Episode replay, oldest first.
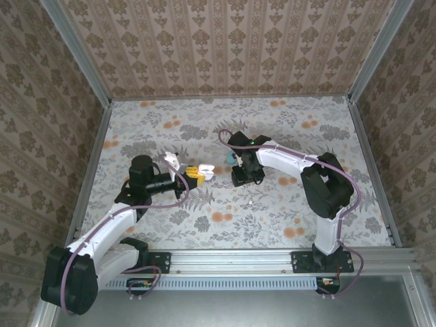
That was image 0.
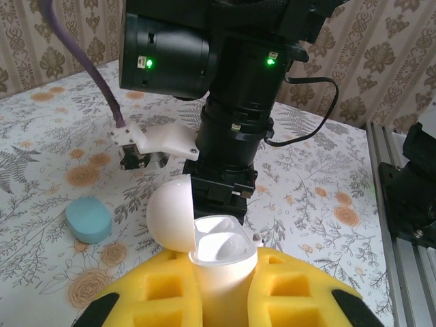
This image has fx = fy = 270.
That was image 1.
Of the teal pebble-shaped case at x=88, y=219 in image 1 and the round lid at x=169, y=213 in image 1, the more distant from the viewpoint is the teal pebble-shaped case.
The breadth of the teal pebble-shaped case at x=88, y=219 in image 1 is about 0.06 m.
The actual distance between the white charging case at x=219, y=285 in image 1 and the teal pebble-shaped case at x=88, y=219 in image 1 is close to 0.27 m.
